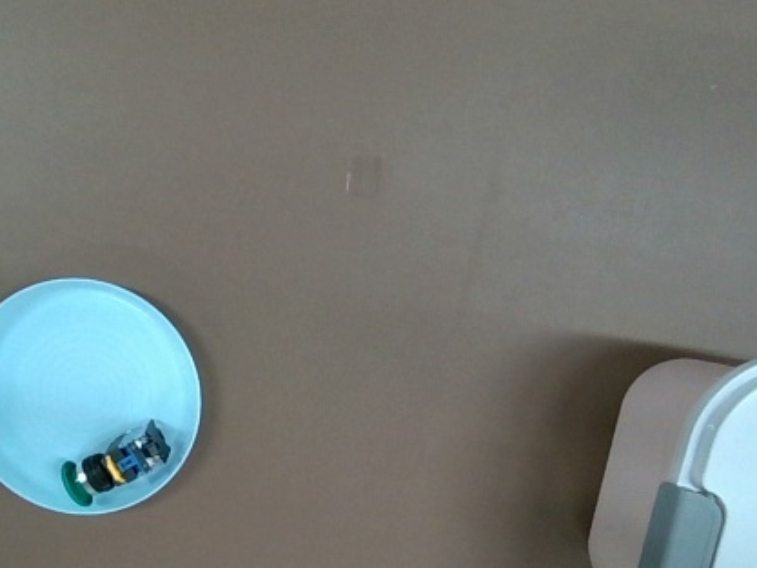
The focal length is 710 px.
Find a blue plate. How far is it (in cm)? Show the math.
Location: (44, 372)
Opposite edges: (80, 278), (80, 514)
Size in pixels = 514 - 278 = 236 px
Real size ~ 18.5 cm
Depth = focal length * real size / size in pixels = 710 * 18.5 / 236 = 55.7 cm
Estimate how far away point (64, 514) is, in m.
0.575
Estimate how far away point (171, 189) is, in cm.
52.9
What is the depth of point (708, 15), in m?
0.505
